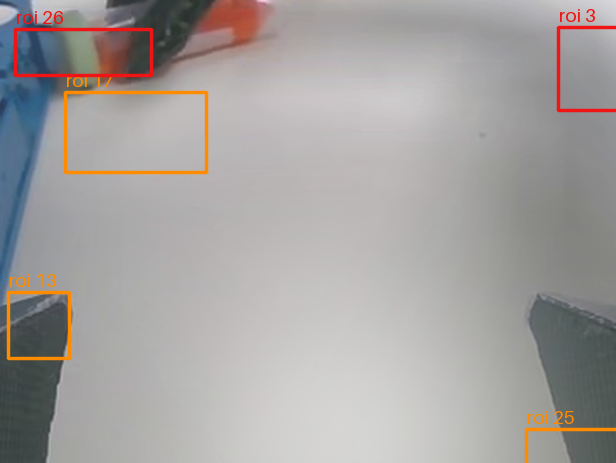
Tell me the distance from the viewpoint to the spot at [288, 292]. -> 0.228 m
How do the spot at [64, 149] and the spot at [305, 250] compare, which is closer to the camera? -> the spot at [305, 250]
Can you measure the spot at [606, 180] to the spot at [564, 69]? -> 0.088 m
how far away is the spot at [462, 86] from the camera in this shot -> 0.329 m
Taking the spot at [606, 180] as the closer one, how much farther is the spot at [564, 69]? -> 0.065 m
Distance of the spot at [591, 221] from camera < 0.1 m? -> nope
